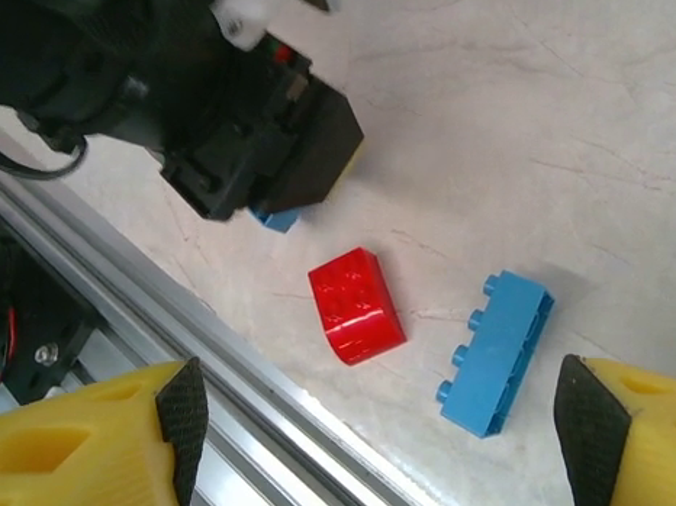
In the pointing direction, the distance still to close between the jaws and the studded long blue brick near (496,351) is 4.1 inches.
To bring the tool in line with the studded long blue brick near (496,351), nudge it right.
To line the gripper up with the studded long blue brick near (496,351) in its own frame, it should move 1.9 inches right and 3.5 inches down.
